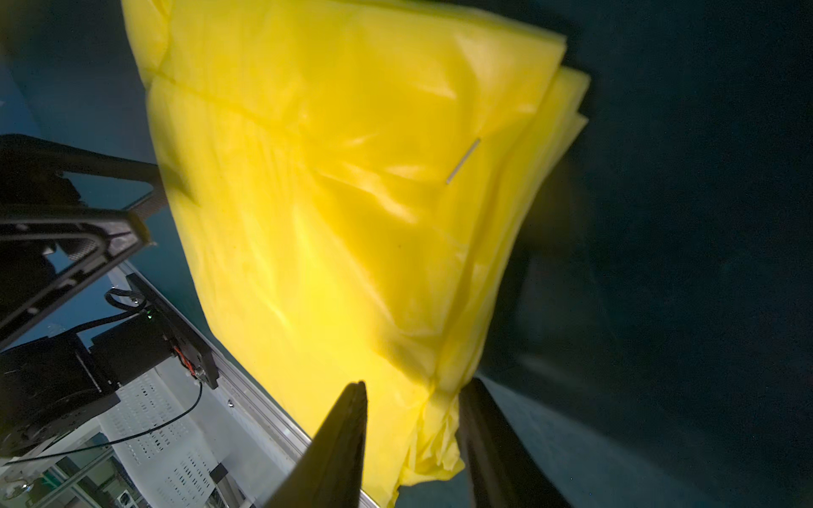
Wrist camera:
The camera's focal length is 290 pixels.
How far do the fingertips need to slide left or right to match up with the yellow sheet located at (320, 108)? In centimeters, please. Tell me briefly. Probably 2.3 cm to the left.
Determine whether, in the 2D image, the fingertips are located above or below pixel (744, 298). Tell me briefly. The fingertips appear below pixel (744, 298) in the 2D image.
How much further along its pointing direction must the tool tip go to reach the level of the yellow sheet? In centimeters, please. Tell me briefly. Around 1.9 cm forward.
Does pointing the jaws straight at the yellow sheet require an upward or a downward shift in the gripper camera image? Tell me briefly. Go up.
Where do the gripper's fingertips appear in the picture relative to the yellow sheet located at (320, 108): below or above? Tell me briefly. In the picture, the gripper's fingertips are below the yellow sheet located at (320, 108).
